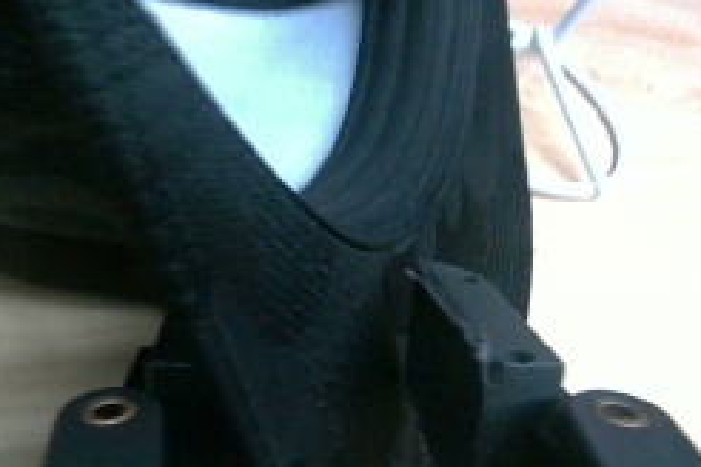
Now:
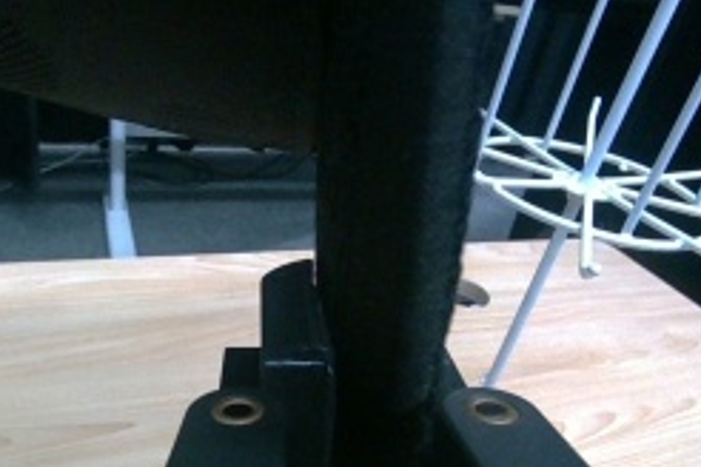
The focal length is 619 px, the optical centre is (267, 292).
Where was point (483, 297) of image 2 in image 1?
out of view
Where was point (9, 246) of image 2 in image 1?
out of view
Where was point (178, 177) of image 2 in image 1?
out of view
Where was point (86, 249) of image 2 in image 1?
out of view
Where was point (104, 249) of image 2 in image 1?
out of view
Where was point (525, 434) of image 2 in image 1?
on the gripper
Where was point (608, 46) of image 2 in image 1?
out of view
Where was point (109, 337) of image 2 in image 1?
out of view
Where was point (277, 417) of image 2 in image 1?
on the gripper
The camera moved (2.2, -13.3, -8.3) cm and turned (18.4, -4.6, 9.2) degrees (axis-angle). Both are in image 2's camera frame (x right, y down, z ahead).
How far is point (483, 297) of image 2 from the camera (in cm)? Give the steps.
Match in image 1: out of view, so can't triangulate
Depth by eye ≈ 56.0 cm
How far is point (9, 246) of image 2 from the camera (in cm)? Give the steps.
Match in image 1: out of view, so can't triangulate
Depth by eye ≈ 155.7 cm
